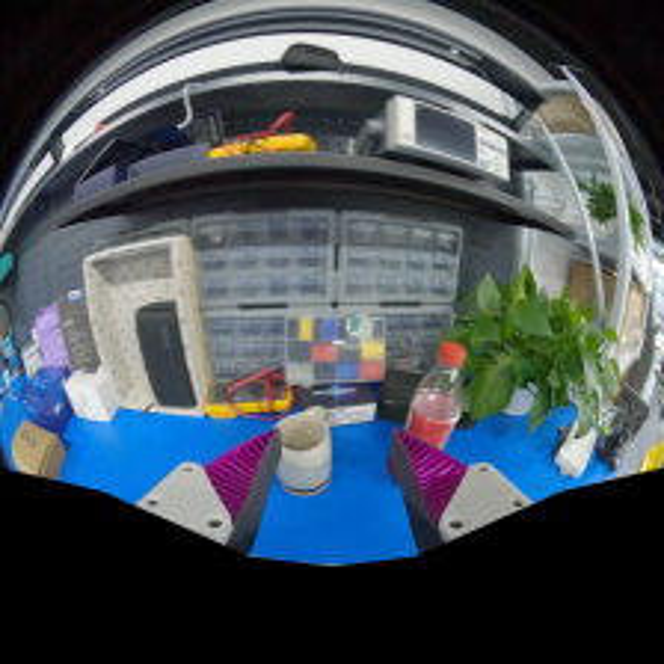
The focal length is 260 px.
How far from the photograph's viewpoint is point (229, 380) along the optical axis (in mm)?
534

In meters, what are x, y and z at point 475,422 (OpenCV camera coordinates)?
(0.289, 0.187, 0.446)

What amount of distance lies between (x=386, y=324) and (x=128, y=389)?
61.5 centimetres

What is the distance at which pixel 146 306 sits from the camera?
0.389 meters

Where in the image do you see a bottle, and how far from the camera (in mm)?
(440,401), 267 mm

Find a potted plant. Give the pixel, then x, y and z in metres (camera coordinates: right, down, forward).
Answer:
[535,342], at (0.362, 0.021, 0.358)

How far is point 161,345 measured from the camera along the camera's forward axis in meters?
0.391

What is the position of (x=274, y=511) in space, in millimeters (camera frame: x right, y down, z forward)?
(-83, 251, 287)

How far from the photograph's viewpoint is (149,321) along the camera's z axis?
372 millimetres

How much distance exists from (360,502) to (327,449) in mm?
108

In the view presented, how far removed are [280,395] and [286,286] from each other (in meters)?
0.211

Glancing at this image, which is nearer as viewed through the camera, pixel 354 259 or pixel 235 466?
pixel 235 466

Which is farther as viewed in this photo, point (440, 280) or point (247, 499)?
point (440, 280)

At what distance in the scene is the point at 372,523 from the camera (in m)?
0.275

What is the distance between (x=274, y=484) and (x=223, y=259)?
15.66 inches

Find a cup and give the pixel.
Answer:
(303,452)

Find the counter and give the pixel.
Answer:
(120, 460)

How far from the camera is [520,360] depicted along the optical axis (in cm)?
32.9

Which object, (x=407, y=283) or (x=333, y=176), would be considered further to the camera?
(x=407, y=283)

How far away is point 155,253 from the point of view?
39.1 centimetres

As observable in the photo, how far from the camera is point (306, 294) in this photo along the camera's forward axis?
49.4cm
